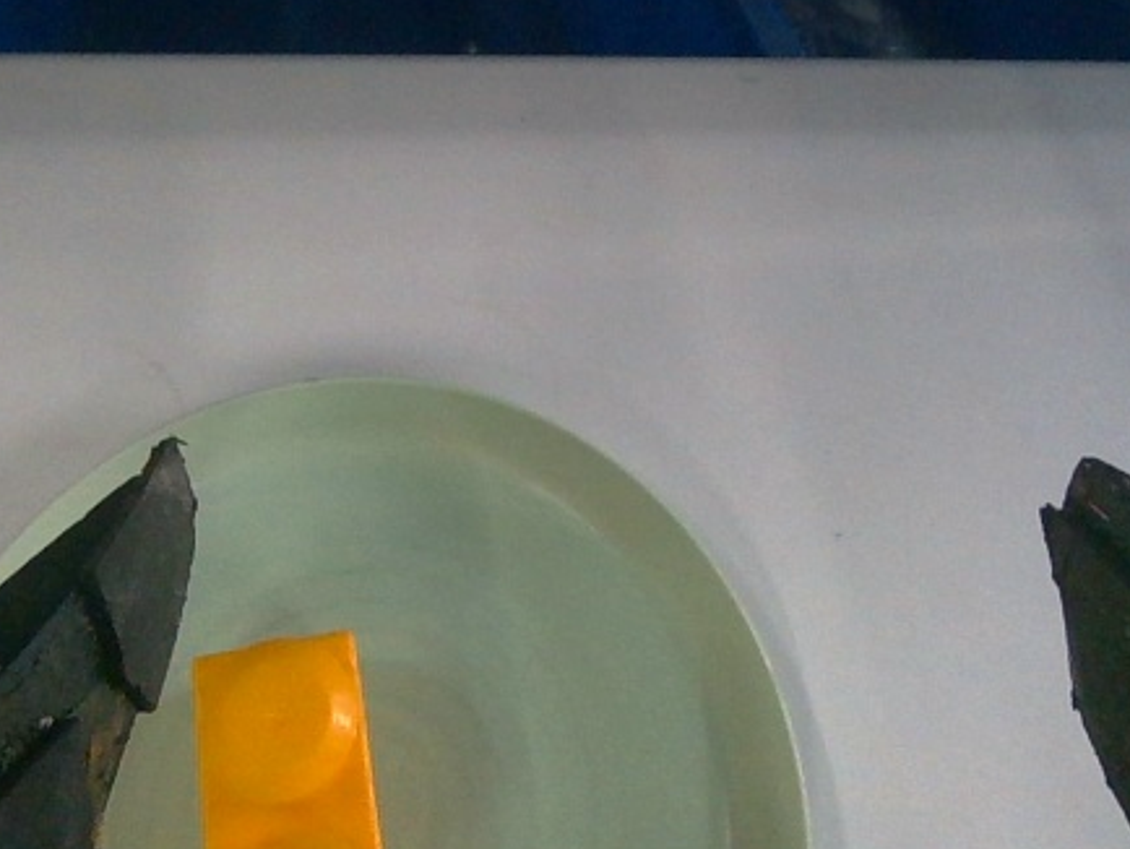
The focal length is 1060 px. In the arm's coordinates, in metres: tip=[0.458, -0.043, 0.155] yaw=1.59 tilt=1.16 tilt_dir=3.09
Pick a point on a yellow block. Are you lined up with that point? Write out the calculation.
Yellow block: pixel (287, 808)
Where the gripper would land if it went straight down: (458, 798)
Offset right in the picture ≈ -0.032 m
Offset up in the picture ≈ -0.011 m
Picture right, in the arm's axes = (cos(yaw), sin(yaw)) = (cos(1.59), sin(1.59)) = (-0.019, 1.000)
Picture up, in the arm's axes = (-sin(yaw), cos(yaw)) = (-1.000, -0.019)
Move = offset right * picture right + offset up * picture up = -0.032 * (-0.019, 1.000) + (-0.011) * (-1.000, -0.019) = (0.012, -0.032) m
Target = tip + move = (0.458, -0.043) + (0.012, -0.032) = (0.470, -0.075) m
Distance to move = sqrt(0.012^2 + (-0.032)^2) = 0.034 m
Lined up (within 0.02 m)? 0.034 >= 0.02, so no
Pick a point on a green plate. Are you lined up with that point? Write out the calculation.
Green plate: pixel (579, 709)
Where the gripper would land if it went straight down: (458, 798)
Offset right in the picture ≈ 0.026 m
Offset up in the picture ≈ 0.018 m
Picture right, in the arm's axes = (cos(yaw), sin(yaw)) = (cos(1.59), sin(1.59)) = (-0.019, 1.000)
Picture up, in the arm's axes = (-sin(yaw), cos(yaw)) = (-1.000, -0.019)
Move = offset right * picture right + offset up * picture up = 0.026 * (-0.019, 1.000) + 0.018 * (-1.000, -0.019) = (-0.018, 0.026) m
Target = tip + move = (0.458, -0.043) + (-0.018, 0.026) = (0.440, -0.017) m
Distance to move = sqrt((-0.018)^2 + 0.026^2) = 0.032 m
Lined up (within 0.02 m)? 0.032 >= 0.02, so no
